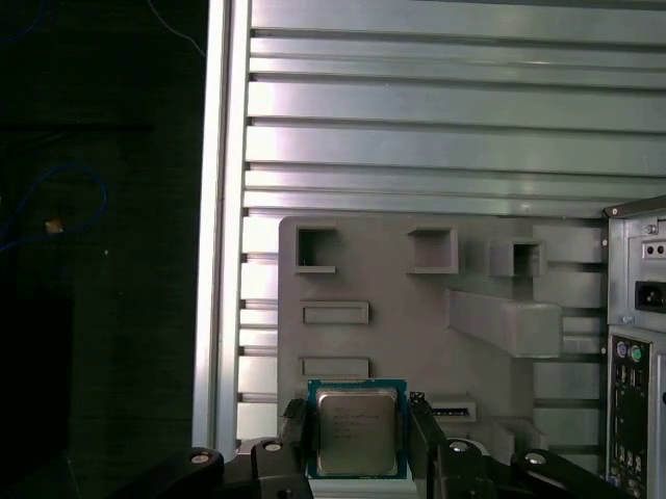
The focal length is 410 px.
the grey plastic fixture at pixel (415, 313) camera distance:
349 millimetres.
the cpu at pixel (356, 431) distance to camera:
149 millimetres.
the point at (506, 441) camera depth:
315 millimetres.
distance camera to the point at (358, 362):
338 millimetres.
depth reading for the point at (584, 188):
363 millimetres.
